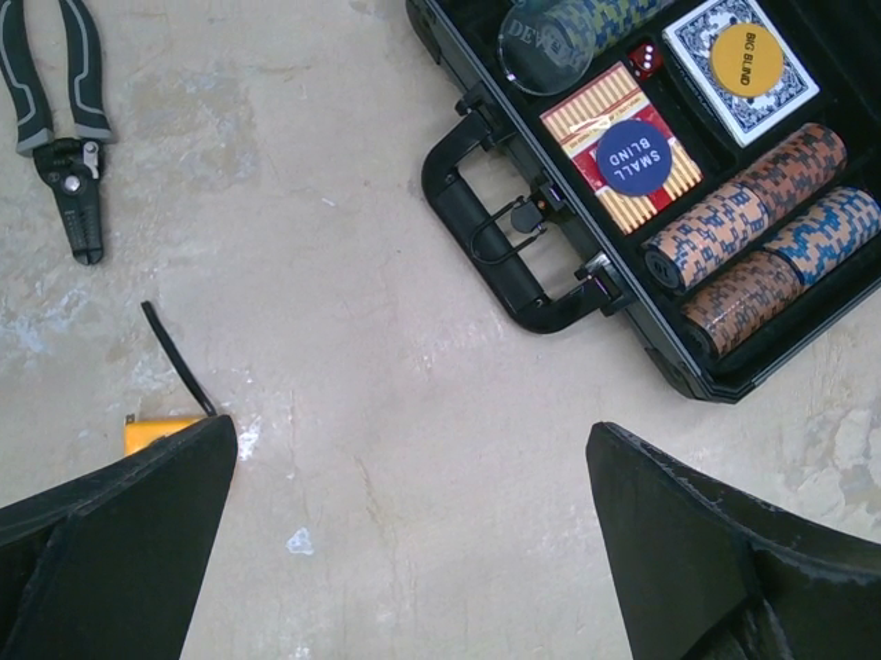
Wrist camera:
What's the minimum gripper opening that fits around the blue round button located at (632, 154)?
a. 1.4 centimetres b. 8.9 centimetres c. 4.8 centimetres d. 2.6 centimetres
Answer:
c.
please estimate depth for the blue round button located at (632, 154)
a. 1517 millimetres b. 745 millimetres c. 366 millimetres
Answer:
c.
